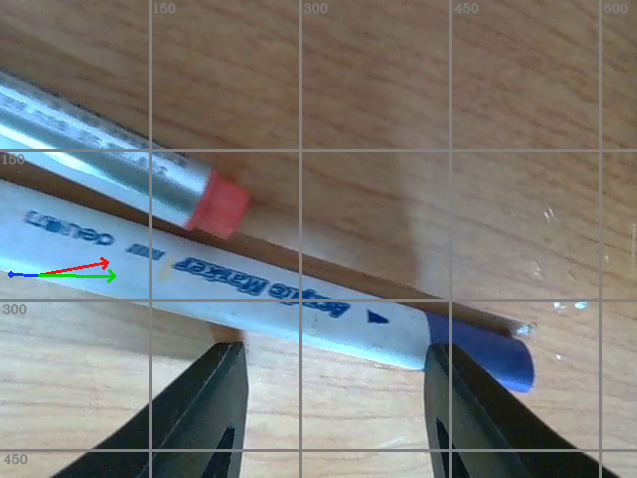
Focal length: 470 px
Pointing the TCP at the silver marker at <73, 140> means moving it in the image up.
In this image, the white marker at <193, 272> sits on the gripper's left.
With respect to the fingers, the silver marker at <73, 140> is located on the left.
